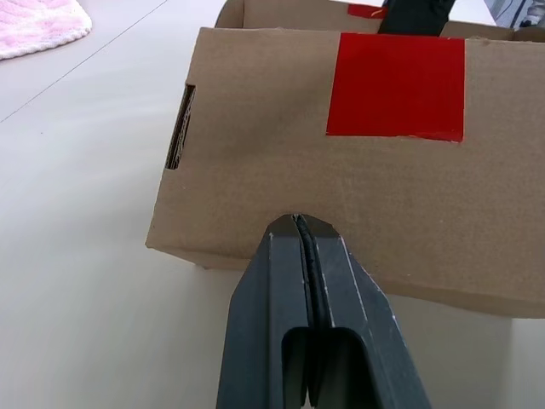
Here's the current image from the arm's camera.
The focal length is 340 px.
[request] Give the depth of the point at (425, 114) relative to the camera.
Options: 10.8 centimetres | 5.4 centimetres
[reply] 10.8 centimetres
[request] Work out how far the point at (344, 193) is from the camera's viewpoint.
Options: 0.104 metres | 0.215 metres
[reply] 0.104 metres
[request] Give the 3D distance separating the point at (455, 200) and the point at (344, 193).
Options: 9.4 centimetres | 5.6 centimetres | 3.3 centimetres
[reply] 3.3 centimetres
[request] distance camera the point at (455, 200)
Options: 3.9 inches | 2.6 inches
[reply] 3.9 inches
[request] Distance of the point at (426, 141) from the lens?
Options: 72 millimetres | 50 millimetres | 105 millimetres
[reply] 105 millimetres
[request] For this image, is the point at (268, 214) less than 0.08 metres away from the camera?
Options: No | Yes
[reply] No
